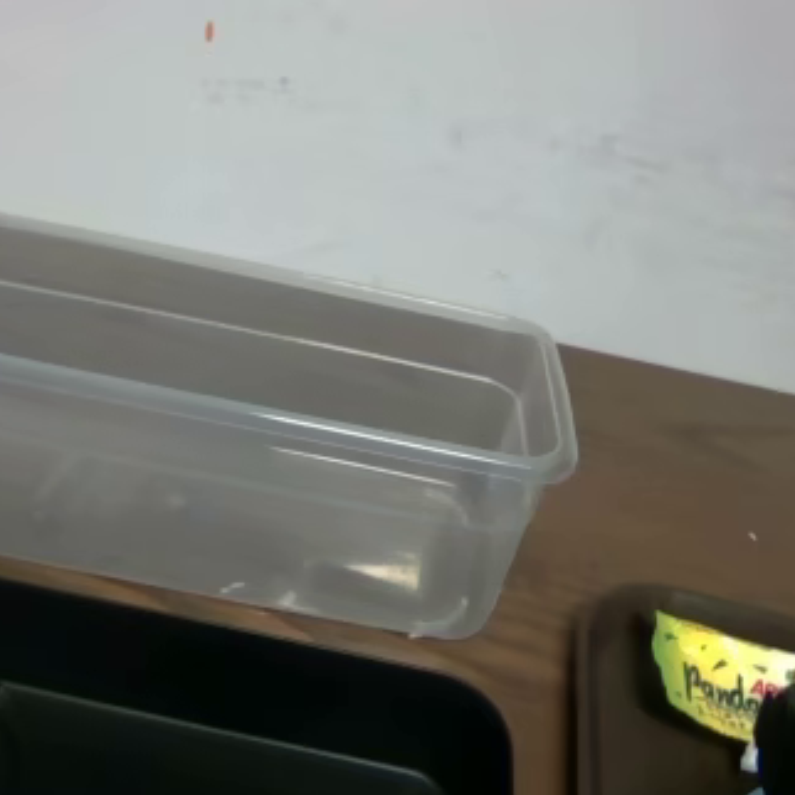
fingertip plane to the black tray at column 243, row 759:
123 millimeters
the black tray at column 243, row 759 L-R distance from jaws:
48 millimeters left
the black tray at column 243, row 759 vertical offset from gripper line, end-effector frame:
140 millimeters down
